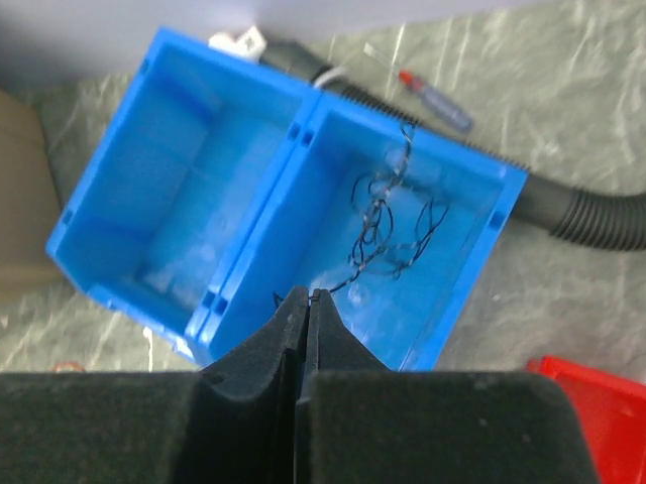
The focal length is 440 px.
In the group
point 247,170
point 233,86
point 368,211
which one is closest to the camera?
point 233,86

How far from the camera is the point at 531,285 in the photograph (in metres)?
0.374

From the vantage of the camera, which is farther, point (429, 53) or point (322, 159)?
point (429, 53)

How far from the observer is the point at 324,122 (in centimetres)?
31.6

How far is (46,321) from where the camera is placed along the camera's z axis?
1.542ft

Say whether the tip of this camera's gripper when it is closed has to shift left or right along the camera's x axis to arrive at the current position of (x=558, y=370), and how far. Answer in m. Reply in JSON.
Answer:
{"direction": "right", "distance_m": 0.163}

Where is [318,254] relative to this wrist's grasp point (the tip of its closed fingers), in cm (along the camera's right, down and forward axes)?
(0.0, -0.6, 26.3)

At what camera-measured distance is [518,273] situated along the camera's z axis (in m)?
0.377

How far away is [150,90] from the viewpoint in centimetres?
36.2

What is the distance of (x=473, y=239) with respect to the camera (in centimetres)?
31.2

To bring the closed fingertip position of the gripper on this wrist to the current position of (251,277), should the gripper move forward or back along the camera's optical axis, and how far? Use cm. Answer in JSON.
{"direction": "forward", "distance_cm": 17.6}

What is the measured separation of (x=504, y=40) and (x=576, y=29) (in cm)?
6.3

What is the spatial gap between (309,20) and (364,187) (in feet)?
0.567

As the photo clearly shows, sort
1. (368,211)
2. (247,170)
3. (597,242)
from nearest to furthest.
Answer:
(597,242)
(368,211)
(247,170)

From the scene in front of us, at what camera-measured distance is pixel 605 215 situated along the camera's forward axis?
0.332 metres

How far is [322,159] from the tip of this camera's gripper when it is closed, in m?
0.216

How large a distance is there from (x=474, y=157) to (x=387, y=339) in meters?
0.181

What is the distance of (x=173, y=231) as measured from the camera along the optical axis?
44.8 centimetres

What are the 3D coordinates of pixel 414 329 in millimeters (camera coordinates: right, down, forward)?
(81, 77, 387)

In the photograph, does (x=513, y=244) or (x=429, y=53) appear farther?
(x=429, y=53)

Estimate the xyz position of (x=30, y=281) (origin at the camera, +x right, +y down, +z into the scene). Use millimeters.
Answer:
(-290, 39, 433)

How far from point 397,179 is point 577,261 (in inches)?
6.67

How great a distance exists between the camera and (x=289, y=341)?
0.094 metres

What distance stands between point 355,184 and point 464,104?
125 mm

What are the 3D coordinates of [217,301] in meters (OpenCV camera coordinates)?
(-0.075, 0.043, 0.313)

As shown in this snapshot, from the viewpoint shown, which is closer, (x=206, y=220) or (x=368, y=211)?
(x=368, y=211)

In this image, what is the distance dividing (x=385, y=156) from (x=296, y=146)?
0.080m
